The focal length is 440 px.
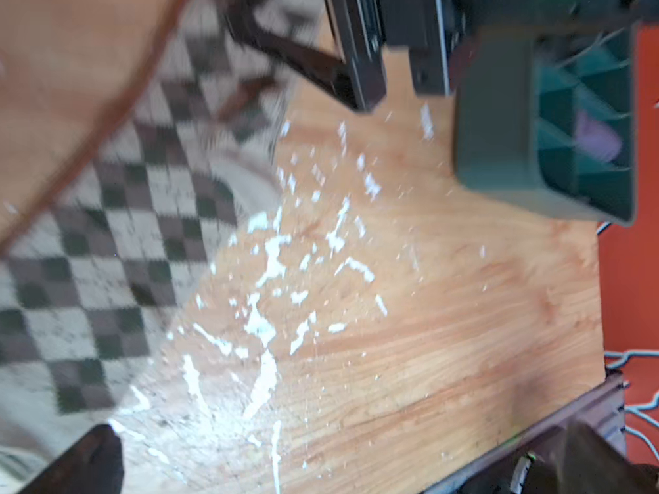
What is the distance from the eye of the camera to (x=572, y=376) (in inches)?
22.45

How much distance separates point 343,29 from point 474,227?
322 millimetres

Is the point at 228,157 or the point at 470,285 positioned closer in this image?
the point at 228,157

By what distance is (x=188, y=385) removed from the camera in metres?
0.26

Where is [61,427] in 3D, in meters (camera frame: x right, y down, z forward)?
(-0.121, 0.075, 0.211)

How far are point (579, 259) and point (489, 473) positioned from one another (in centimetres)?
29.3

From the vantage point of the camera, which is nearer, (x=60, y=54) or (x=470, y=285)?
(x=60, y=54)

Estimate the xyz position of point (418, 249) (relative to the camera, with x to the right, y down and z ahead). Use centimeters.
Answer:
(7.6, 0.0, 38.0)

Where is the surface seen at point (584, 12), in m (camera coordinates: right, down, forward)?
(0.086, -0.074, 0.141)

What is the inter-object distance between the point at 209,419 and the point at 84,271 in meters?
0.11

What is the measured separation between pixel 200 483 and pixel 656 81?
74.0 cm

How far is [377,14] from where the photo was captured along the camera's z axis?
147mm

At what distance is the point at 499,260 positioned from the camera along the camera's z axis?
0.46 metres

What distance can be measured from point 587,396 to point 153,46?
634mm

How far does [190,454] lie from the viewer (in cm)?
26.0

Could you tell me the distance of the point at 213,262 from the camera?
263mm

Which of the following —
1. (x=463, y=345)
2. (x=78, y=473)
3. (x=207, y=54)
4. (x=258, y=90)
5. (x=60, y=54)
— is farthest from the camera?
(x=463, y=345)

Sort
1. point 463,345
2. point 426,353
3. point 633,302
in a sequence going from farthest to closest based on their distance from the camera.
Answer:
point 633,302 > point 463,345 > point 426,353

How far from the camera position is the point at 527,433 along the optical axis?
1.636 feet

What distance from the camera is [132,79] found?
0.756 ft

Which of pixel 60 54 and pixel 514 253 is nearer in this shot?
pixel 60 54

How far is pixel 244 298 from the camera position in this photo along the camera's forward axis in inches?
10.88

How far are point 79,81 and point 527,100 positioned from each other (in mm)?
316
